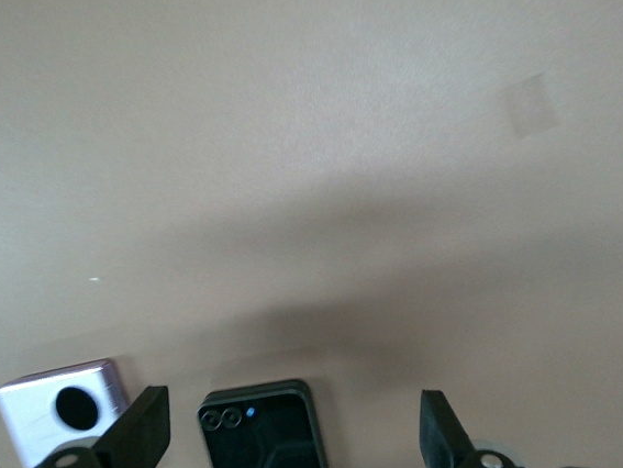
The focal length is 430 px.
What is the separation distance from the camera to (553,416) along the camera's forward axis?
256 mm

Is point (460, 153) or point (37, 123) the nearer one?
point (460, 153)

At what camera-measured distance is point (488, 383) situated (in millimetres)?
257

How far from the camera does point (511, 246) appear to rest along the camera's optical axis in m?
0.242

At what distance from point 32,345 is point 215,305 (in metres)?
0.132

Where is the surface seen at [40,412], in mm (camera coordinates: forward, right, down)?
(278, -176, 116)

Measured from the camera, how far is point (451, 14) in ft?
0.736

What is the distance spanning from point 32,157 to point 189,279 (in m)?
0.121

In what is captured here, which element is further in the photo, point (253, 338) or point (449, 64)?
point (253, 338)

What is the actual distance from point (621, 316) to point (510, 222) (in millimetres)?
87

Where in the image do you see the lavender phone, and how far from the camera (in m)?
[63, 410], 0.275 m

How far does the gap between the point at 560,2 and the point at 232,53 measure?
17.7cm

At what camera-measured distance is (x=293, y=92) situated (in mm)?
240

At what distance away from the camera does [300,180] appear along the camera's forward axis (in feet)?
0.816

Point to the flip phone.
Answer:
(265, 439)

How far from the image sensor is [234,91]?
0.244 m

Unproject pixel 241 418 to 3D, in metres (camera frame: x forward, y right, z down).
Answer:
(0.263, -0.044, 0.114)

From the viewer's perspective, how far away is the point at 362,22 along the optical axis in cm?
23.0
